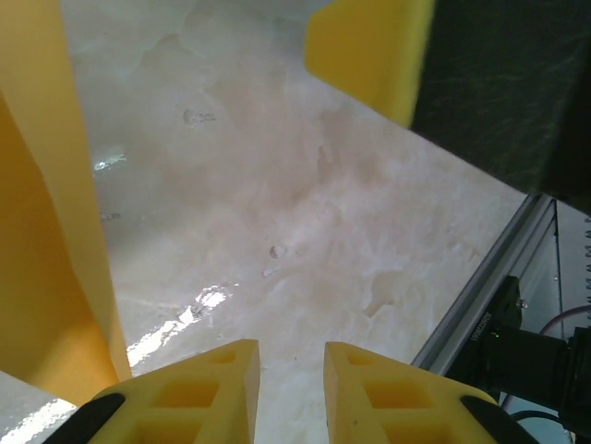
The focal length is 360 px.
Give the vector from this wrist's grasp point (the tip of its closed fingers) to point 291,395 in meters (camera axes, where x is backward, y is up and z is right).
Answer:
(-0.095, -0.054, 0.000)

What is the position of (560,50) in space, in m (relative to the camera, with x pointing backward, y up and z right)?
(-0.063, 0.031, 0.048)

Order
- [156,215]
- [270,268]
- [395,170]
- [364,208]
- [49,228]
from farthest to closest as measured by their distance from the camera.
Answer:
1. [395,170]
2. [364,208]
3. [270,268]
4. [156,215]
5. [49,228]

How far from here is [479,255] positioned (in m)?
0.355

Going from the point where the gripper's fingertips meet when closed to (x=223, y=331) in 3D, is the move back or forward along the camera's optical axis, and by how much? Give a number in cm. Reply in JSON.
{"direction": "forward", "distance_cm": 6.5}

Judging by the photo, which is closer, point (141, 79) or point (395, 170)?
point (141, 79)

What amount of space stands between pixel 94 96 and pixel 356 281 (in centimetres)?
16.6

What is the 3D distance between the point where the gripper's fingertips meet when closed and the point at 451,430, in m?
0.045

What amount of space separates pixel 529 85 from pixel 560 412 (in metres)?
0.327

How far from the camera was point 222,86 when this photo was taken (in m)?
0.151

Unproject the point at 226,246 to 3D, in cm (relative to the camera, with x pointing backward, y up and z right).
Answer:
(-15.7, -0.9, -2.7)

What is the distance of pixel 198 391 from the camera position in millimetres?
71

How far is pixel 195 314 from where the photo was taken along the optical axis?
0.489ft

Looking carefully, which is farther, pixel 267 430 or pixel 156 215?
pixel 267 430

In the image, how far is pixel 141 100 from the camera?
129 millimetres

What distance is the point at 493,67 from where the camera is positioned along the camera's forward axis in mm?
65

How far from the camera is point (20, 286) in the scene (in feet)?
0.347

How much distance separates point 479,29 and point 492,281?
38.3cm

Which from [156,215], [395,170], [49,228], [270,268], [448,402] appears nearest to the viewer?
[448,402]

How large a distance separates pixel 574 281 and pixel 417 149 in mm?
498

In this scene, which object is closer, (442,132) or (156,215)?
(442,132)

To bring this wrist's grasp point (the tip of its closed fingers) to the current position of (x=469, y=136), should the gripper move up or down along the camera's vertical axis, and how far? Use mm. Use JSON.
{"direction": "up", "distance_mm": 52}

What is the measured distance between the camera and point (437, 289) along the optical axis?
0.296 metres

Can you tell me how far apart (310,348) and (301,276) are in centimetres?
4.2

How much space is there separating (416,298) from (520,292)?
260 millimetres

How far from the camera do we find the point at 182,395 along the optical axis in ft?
0.232

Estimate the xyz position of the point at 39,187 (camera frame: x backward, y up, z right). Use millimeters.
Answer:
(-108, 11, -75)
